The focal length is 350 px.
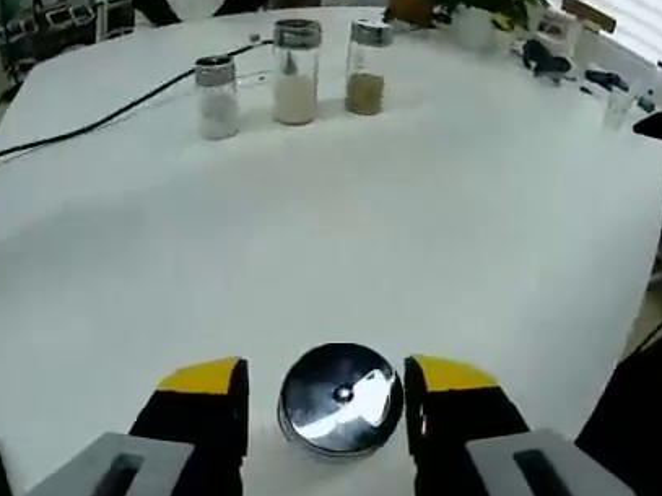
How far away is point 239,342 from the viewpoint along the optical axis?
0.693ft

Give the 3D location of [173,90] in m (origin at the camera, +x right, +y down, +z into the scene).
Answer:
(-0.247, -0.239, 0.450)

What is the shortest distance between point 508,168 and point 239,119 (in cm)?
34.3

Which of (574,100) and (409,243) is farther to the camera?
(574,100)

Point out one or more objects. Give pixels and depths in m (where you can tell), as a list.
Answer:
- white table (449, 230): 0.297 m
- black cable (69, 135)
- seasoning bottle (340, 402): 0.102 m

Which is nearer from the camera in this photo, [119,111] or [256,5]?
[119,111]

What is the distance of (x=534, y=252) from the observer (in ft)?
0.934

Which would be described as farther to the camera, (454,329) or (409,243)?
(409,243)

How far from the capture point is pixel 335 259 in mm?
264

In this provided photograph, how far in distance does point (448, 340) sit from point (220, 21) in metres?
0.996

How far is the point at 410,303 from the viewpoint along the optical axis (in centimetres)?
24.2

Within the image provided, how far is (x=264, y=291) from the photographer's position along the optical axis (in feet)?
0.784

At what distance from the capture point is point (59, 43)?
97.77 inches

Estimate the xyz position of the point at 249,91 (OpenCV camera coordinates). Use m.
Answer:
(-0.120, -0.226, 0.454)

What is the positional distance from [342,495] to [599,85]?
1.405 m

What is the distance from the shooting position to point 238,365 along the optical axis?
10.3cm

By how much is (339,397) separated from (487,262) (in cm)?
21.8

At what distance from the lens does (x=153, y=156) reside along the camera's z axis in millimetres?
333
